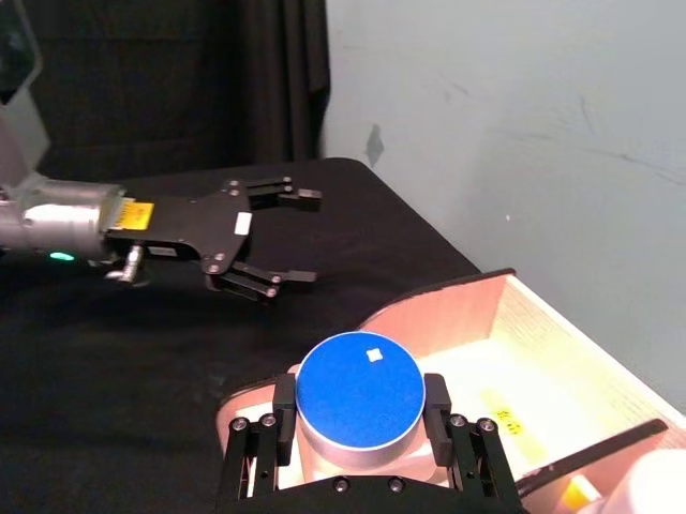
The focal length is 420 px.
From the lens, the point at column 379, row 465 is about fourteen centimetres away.
The point at column 497, row 251 has a depth from the camera of forty-eight centimetres.
The point at column 566, row 424 and the point at column 29, row 410 differ in depth, and the closer of them is the point at column 566, row 424.
Comparing the point at column 422, row 55 with the point at column 565, row 212, the nearer to the camera is the point at column 565, row 212.
The photo places the point at column 521, row 361 at a depth of twenty-six centimetres.
Measured point to point, the point at column 521, row 361 and the point at column 565, row 212 are eighteen centimetres apart.
The vector from the point at column 422, row 55 to the point at column 29, row 410 has a length of fifty-seven centimetres.
